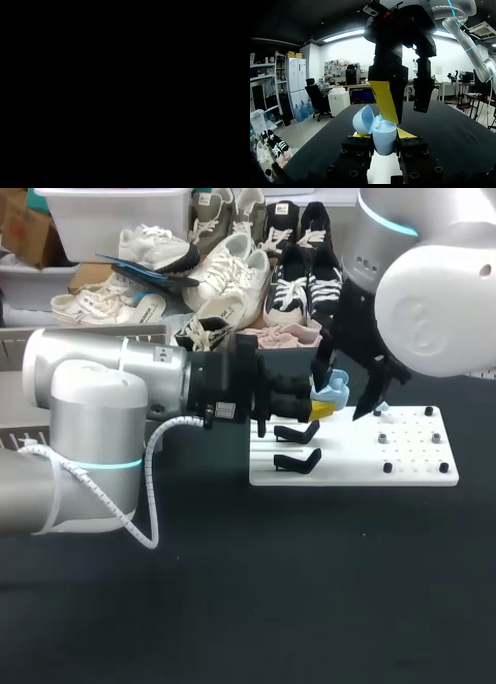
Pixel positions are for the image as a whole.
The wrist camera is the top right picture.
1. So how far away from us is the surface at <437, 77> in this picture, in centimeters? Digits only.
221.0
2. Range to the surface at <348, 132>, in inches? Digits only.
13.3
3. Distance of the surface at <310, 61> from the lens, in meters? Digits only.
2.889
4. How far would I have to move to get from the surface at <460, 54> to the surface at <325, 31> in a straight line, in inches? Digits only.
210.2
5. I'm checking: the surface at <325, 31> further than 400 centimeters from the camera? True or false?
False
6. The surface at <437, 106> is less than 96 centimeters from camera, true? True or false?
True
